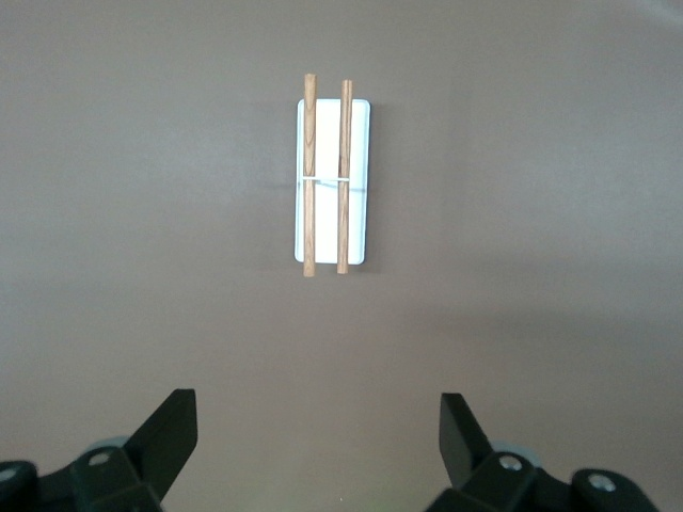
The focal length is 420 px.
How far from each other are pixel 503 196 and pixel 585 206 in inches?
4.68

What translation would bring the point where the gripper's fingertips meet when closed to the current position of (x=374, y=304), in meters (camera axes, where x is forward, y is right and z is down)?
(0.478, 0.056, 0.006)

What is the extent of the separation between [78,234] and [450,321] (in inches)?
24.05

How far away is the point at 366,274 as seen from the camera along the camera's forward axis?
63.8 cm

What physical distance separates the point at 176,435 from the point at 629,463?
0.757m

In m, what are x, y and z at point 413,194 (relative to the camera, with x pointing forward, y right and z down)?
(0.616, 0.102, -0.098)

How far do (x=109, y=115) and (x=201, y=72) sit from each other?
161 millimetres

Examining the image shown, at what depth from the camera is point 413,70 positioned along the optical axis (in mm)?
595

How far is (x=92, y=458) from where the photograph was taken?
0.103 metres

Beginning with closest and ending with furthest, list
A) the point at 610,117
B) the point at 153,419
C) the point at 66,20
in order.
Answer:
1. the point at 153,419
2. the point at 610,117
3. the point at 66,20

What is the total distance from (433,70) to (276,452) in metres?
0.649

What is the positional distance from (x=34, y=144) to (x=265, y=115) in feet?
1.232

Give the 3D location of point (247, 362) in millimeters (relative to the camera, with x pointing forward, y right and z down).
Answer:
(671, -159, 165)

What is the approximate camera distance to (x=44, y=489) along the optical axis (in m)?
0.101

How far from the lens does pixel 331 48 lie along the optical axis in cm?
60.0

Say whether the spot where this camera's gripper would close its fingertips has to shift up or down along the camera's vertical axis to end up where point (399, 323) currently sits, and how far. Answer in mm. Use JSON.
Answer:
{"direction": "down", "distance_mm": 36}

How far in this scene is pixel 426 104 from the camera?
1.966 ft

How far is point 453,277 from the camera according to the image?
2.057 feet

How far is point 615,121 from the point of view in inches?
22.89

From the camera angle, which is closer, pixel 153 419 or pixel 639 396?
pixel 153 419

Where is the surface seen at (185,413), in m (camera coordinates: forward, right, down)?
(0.141, -0.055, 0.052)

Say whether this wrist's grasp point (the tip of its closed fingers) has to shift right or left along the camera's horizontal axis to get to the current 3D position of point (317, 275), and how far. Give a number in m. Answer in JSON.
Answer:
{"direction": "left", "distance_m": 0.032}

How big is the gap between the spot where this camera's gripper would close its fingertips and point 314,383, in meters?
0.522

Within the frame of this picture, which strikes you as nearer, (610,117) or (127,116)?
(610,117)

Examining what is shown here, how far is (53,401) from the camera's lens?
2.318 ft

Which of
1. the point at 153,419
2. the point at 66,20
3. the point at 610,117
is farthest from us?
the point at 66,20

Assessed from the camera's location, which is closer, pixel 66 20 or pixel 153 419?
pixel 153 419
